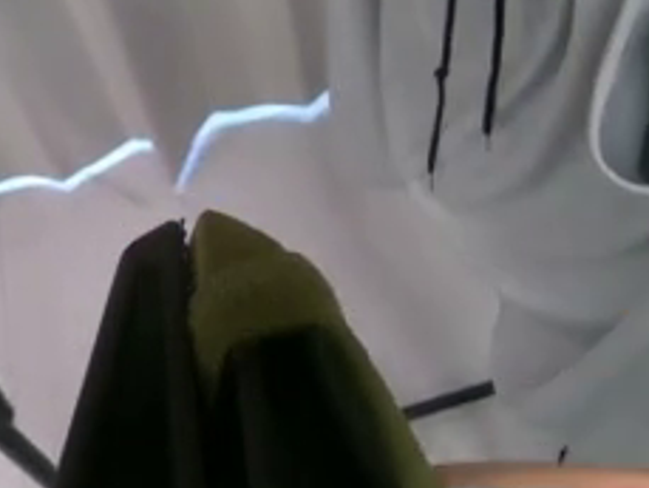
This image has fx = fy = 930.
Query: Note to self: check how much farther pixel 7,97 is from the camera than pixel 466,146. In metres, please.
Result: 0.76
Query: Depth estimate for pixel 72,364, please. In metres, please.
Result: 1.33
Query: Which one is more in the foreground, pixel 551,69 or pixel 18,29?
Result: pixel 551,69
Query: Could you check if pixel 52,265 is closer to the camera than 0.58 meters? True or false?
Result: false
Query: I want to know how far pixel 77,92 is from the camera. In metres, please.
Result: 1.39
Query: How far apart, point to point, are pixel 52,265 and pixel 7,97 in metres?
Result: 0.28
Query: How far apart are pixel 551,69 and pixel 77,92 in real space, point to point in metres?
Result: 1.02
